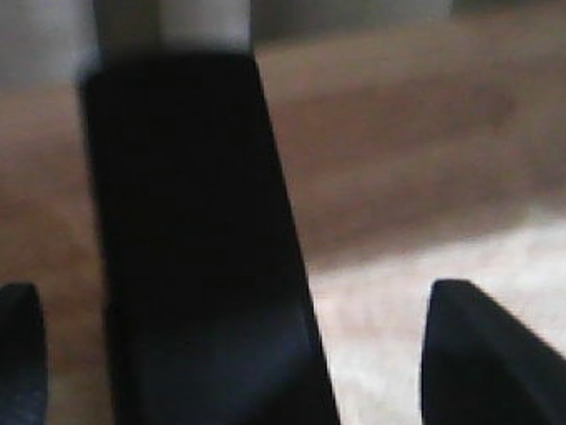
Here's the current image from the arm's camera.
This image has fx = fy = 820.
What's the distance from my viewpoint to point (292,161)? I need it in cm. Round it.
Roughly 25 cm.

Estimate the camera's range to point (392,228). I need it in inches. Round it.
Roughly 9 in.

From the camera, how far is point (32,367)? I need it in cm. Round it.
Roughly 10 cm.

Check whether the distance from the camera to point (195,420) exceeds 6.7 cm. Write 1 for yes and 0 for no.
1

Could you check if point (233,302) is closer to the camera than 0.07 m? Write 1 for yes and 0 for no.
0

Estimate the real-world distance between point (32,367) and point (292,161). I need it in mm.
Roughly 156 mm.

